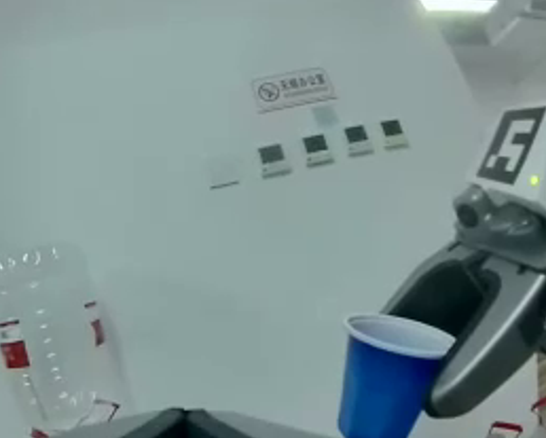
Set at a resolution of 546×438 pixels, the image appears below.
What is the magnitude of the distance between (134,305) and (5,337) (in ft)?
1.24

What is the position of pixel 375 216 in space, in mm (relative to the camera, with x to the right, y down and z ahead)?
(304, -9, 981)

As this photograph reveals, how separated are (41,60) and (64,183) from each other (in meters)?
0.51

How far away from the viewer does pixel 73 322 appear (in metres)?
0.56

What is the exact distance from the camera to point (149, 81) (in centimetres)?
94.0

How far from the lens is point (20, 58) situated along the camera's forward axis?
2.885 ft

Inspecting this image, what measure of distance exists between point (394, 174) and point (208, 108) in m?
0.60

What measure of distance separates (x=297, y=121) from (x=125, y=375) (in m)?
0.91

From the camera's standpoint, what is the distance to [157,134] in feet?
2.99

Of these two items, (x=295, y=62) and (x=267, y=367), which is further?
(x=295, y=62)

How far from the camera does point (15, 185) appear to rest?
79.7cm

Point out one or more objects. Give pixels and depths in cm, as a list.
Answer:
- cup [394,381]: 17.3 cm
- bottle [45,341]: 50.9 cm

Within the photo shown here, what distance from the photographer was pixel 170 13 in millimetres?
1005

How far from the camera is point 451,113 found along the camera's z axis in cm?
110.9

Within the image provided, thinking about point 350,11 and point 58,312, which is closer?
point 58,312

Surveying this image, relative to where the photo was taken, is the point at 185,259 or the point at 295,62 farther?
the point at 295,62

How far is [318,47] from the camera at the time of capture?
106.3 cm

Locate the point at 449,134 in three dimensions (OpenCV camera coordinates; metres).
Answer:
(0.605, -0.287, 1.089)
